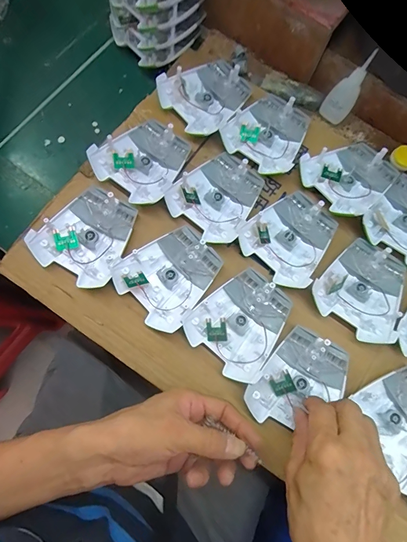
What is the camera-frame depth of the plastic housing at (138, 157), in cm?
40.5
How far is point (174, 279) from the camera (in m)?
0.363
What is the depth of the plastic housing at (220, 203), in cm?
40.0
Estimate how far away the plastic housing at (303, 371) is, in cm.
35.4
